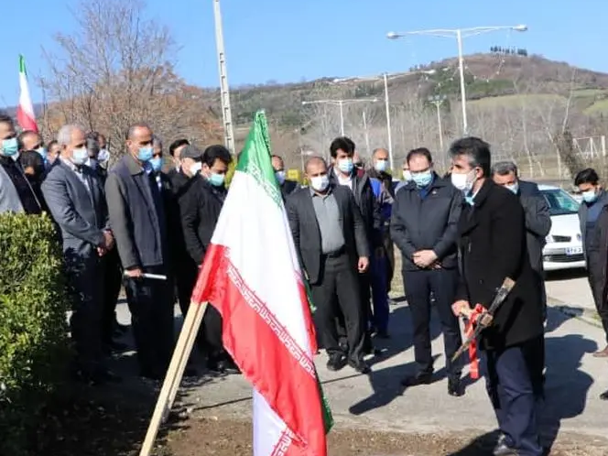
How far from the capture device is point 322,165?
9.33 m

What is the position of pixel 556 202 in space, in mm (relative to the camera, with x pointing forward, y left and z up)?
(17241, -4556, 455)

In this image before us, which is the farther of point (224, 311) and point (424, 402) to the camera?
point (424, 402)

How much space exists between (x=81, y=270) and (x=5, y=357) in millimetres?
3333

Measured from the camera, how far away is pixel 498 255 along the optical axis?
6.27 m

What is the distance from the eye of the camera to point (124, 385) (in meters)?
8.44

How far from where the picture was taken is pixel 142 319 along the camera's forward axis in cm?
850

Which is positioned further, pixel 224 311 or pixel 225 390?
pixel 225 390

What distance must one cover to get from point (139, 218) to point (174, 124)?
19.9m

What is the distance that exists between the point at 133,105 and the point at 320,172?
56.3 ft

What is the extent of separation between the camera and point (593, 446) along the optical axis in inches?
265

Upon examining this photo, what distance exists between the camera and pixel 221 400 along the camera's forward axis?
26.6 feet

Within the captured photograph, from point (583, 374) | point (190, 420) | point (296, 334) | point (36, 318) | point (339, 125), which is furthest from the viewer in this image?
point (339, 125)

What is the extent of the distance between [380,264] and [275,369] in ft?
21.6

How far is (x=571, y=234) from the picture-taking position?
1609 centimetres

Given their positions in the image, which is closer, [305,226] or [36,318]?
[36,318]

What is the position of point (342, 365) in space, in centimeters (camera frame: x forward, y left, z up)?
(935, -38, -134)

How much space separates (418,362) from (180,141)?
3.88 metres

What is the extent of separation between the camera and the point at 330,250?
8.93 meters

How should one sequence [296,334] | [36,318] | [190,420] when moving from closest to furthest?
1. [296,334]
2. [36,318]
3. [190,420]

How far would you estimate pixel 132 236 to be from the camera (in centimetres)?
830

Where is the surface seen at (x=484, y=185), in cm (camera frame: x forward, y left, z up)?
(644, -122, 29)

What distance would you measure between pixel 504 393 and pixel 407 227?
2.58m
